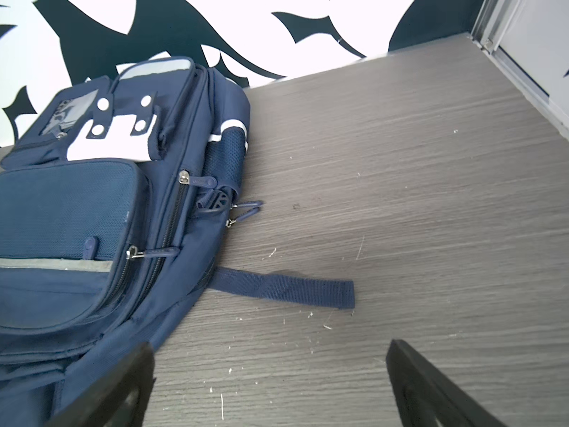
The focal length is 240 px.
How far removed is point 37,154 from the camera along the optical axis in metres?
0.304

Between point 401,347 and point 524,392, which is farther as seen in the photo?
point 524,392

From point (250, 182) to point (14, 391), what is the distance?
0.281 meters

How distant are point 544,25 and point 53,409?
686 mm

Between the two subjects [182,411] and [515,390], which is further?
[182,411]

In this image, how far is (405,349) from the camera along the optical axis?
88 millimetres

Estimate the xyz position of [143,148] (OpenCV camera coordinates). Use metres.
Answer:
(-0.150, -0.064, 0.251)

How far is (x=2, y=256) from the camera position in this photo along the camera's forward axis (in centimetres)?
24.3

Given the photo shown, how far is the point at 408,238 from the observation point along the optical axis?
0.243 m

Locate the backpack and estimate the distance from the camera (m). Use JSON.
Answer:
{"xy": [57, 221], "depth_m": 0.236}

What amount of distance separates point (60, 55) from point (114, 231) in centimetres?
44.2

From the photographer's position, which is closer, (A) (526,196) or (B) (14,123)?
(A) (526,196)

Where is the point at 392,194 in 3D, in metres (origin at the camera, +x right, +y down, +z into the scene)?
(0.121, -0.020, 0.272)

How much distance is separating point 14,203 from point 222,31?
14.53 inches

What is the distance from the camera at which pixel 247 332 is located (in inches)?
8.95

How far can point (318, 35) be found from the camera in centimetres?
41.1

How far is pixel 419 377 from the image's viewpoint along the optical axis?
7.9 centimetres

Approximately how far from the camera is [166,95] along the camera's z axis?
0.984 feet
